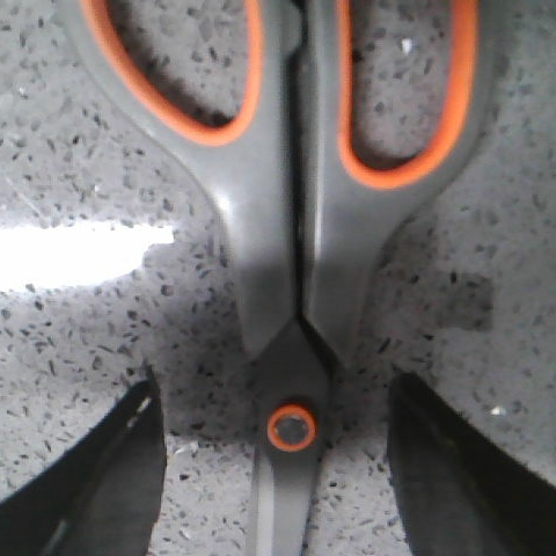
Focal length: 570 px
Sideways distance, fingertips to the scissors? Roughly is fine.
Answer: 6 mm right
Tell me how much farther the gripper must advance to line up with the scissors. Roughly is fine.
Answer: 10 mm
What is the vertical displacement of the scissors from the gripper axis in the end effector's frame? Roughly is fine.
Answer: 39 mm up
